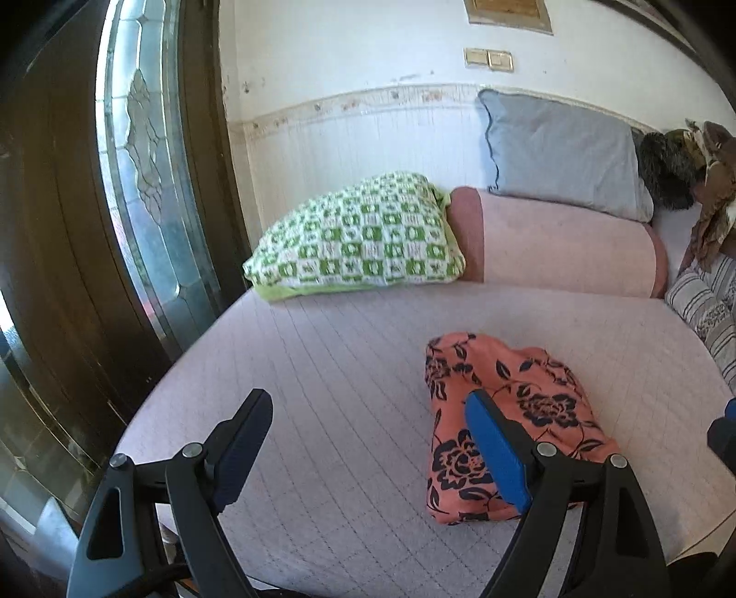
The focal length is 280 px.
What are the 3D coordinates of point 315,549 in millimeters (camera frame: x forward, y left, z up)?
(211, 53, -240)

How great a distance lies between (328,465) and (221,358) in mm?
321

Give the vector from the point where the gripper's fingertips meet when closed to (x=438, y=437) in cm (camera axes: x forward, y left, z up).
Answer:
(13.3, -7.3, -9.1)

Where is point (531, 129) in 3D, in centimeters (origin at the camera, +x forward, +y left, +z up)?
(60.9, -49.9, 56.3)

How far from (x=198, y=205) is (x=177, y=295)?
340 millimetres

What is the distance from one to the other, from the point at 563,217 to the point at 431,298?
48.1 cm

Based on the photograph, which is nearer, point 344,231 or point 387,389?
point 387,389

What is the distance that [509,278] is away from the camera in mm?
683

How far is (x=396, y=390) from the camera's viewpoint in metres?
0.405

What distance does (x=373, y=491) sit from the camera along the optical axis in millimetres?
269

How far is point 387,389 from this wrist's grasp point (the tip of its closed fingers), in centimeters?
28.9

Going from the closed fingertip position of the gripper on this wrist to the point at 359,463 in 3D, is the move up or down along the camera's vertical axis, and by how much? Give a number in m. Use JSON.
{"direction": "down", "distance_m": 0.142}

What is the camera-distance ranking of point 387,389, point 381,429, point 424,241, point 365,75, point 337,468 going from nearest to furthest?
point 337,468
point 381,429
point 387,389
point 424,241
point 365,75

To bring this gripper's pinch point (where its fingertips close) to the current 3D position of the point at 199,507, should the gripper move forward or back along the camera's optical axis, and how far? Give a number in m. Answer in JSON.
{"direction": "back", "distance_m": 0.083}

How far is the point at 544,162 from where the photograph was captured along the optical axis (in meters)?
0.631

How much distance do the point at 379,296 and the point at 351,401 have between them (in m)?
0.318

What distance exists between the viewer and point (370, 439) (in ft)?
1.093

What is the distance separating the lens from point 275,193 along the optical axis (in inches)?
42.75

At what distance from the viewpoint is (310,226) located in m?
0.636

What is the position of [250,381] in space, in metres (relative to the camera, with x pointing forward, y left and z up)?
(0.437, 0.196, -0.111)

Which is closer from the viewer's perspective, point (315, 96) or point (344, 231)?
point (344, 231)

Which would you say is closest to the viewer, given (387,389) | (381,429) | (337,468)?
(337,468)

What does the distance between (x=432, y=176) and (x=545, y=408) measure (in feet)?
2.810

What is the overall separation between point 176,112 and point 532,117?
1.190 m

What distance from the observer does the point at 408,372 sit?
0.437 m

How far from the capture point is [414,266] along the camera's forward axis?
2.017 feet

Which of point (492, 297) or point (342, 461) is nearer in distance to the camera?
point (342, 461)
